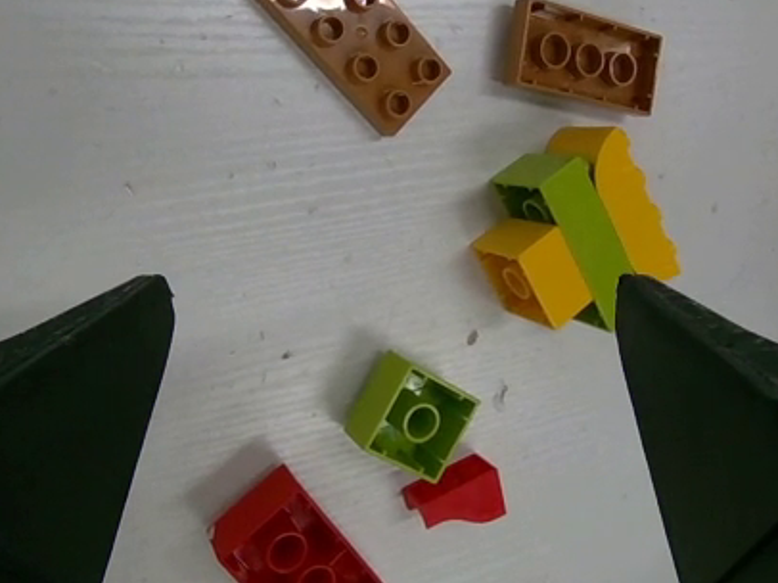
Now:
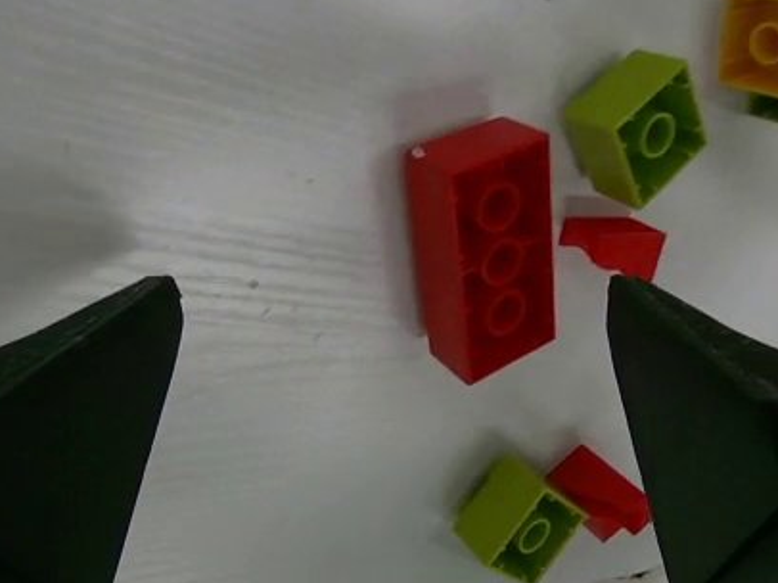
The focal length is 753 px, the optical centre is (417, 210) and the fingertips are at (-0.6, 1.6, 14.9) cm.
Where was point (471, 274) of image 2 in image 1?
out of view
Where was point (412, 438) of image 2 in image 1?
out of view
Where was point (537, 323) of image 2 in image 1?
out of view
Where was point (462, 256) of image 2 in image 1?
out of view
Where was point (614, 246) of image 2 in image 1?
[449, 496]
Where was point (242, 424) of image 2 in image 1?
out of view
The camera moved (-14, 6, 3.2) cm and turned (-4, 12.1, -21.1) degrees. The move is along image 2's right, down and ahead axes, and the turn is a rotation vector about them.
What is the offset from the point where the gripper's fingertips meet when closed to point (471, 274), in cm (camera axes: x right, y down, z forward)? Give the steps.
In image 1: out of view, so can't triangulate
Depth ≈ 19.4 cm
Right of the camera = (x - centre x) × depth / focal length = (471 - 417) × 19.4 / 753 = 1.4 cm
Down from the camera = (y - centre y) × depth / focal length = (274 - 210) × 19.4 / 753 = 1.6 cm
From the fingertips = (right, down, depth) - fingertips = (1.4, 1.6, 19.4) - (-0.6, 1.6, 14.9) = (2.0, 0.0, 4.5) cm
Would the fingertips close on that exact spot? no
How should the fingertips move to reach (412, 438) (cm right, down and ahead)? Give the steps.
In image 1: out of view, so can't triangulate
Depth ≈ 22.9 cm
Right of the camera = (x - centre x) × depth / focal length = (412 - 417) × 22.9 / 753 = -0.2 cm
Down from the camera = (y - centre y) × depth / focal length = (438 - 210) × 22.9 / 753 = 6.9 cm
From the fingertips = (right, down, depth) - fingertips = (-0.2, 6.9, 22.9) - (-0.6, 1.6, 14.9) = (0.4, 5.3, 8.0) cm
Would the fingertips close on that exact spot? no
